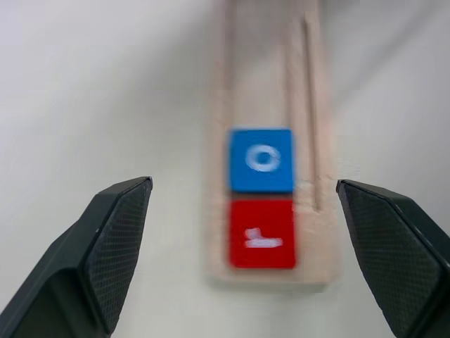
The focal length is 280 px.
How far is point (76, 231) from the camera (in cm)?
6.4
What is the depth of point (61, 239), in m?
0.063
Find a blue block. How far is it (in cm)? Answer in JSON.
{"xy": [261, 160], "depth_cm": 13.6}
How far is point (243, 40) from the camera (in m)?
0.161
